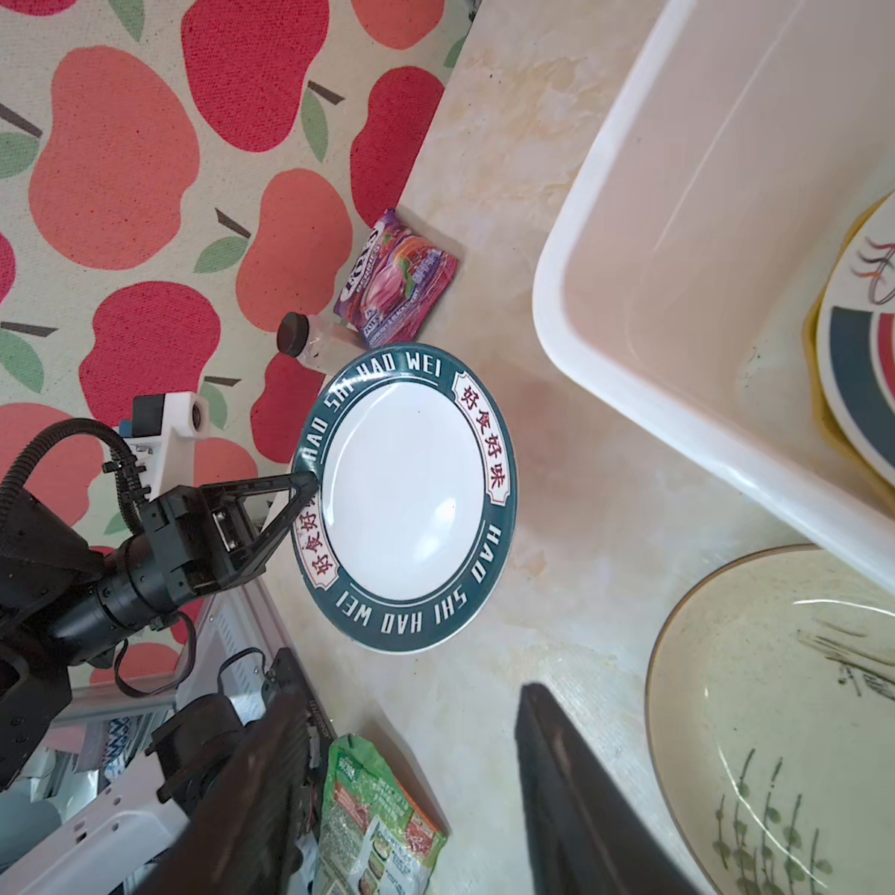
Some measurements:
Q: Would the gripper's fingertips need to travel 500 mm or less in a straight line to reach the plastic bin @ (782, 110)?
A: Yes.
Q: in this photo, which way does the lettered plate @ (403, 529) have to slide to end up at the plastic bin @ (782, 110): right or left?
A: right
Q: Toward the plastic bin @ (782, 110) in the image: is the lettered plate @ (403, 529) moved up or down?
A: up
